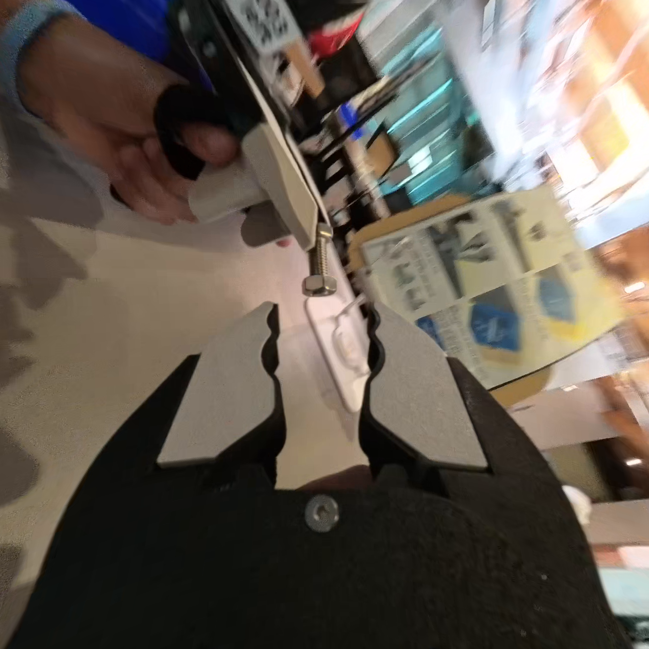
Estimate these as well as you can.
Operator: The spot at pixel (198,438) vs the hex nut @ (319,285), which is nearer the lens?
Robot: the spot at pixel (198,438)
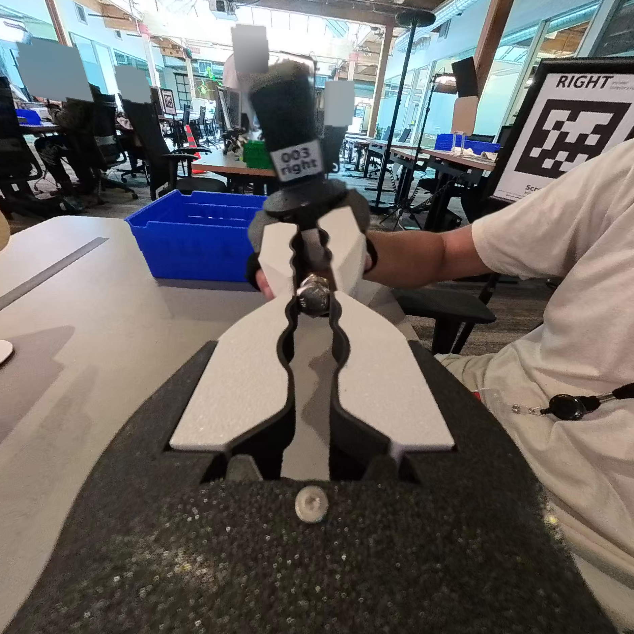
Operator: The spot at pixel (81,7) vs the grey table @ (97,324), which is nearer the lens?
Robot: the grey table @ (97,324)
